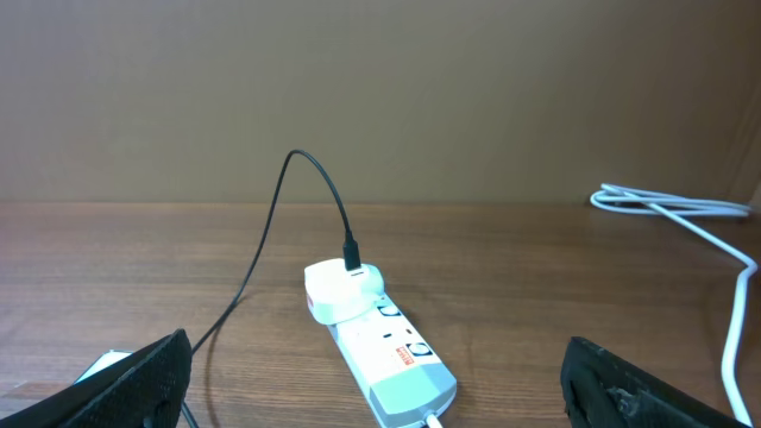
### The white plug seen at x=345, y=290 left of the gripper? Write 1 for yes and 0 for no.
1

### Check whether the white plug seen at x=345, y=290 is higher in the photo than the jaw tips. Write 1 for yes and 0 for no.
1

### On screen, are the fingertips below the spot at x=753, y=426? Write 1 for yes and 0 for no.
0

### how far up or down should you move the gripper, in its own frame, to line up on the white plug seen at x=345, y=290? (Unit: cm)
13.2 down

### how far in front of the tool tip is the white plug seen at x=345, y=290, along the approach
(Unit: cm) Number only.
20.9

